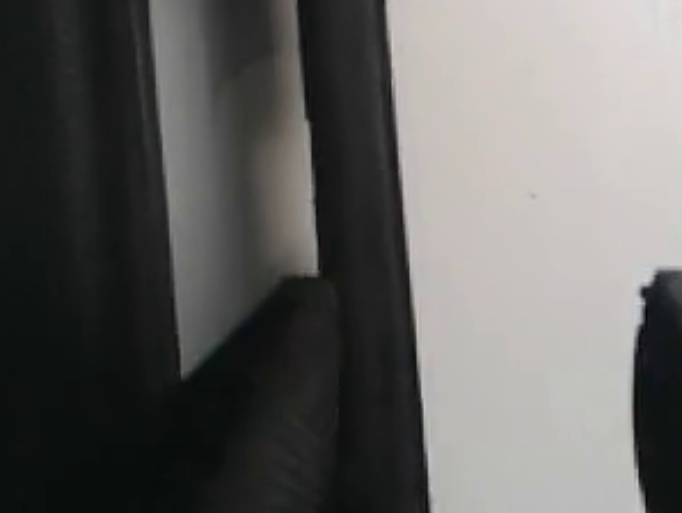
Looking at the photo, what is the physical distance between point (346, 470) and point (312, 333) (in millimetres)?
60

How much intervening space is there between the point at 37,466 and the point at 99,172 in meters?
0.039

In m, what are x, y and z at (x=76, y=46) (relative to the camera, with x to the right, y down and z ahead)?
(-0.035, -0.028, 0.152)

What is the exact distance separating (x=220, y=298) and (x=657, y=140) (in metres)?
0.089

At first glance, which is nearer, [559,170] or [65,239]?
[65,239]

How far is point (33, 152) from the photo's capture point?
15.3 cm

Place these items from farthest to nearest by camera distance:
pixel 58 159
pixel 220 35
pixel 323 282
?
pixel 220 35, pixel 58 159, pixel 323 282

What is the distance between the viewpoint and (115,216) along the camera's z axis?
6.11 inches

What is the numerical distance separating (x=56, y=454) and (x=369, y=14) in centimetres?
7.1

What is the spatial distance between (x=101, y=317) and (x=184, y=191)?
0.193 feet

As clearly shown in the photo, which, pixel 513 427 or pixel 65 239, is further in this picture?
pixel 513 427

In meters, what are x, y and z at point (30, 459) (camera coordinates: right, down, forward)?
(-0.040, 0.026, 0.159)

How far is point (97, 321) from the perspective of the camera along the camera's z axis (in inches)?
6.15

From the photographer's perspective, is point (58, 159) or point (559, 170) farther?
point (559, 170)

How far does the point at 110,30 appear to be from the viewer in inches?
6.02

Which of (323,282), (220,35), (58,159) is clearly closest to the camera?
(323,282)

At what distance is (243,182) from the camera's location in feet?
0.695

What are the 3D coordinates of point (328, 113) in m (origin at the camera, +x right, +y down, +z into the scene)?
(-0.002, -0.020, 0.155)

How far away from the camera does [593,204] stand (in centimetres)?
21.7

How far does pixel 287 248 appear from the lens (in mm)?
214

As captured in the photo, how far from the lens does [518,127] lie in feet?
0.700

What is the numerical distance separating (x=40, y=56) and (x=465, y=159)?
0.088m

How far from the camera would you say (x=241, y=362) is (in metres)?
0.098
